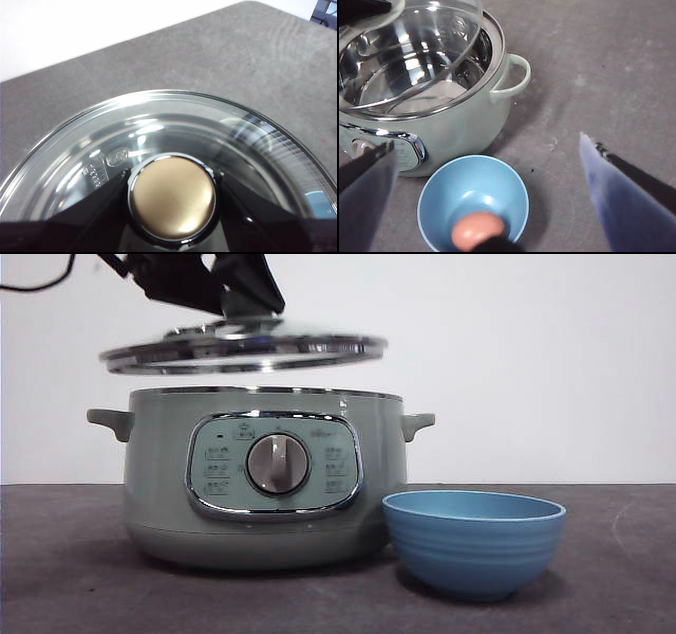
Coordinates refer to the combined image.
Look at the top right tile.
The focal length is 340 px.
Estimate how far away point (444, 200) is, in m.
0.407
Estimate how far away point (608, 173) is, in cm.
11.0
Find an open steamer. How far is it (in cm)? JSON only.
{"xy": [464, 115], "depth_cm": 38.0}
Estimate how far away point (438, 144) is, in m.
0.388
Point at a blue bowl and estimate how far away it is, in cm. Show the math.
Position in the image: (441, 213)
Opposite edges: (420, 230), (524, 183)
Apparent size = sqrt((524 - 420)**2 + (230 - 183)**2) = 114 px
Physical size ~ 12.1 cm
Distance from the camera = focal length * physical size / apparent size = 340 * 12.1 / 114 = 36.1 cm
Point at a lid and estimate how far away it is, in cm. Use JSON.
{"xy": [388, 39], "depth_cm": 49.1}
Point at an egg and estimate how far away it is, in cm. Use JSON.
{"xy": [474, 230], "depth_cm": 36.7}
